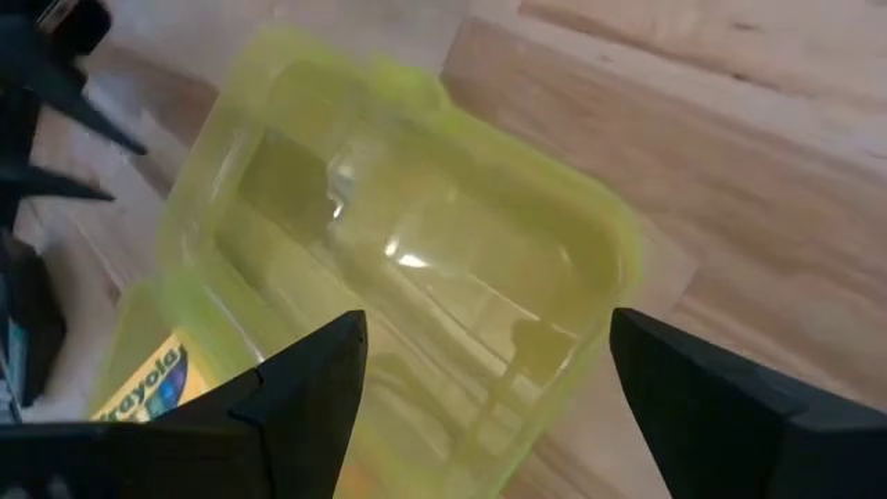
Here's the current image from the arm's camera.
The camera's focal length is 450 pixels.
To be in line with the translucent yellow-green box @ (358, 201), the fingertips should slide 5 centimetres left.
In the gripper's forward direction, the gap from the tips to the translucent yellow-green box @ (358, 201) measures 10 centimetres.
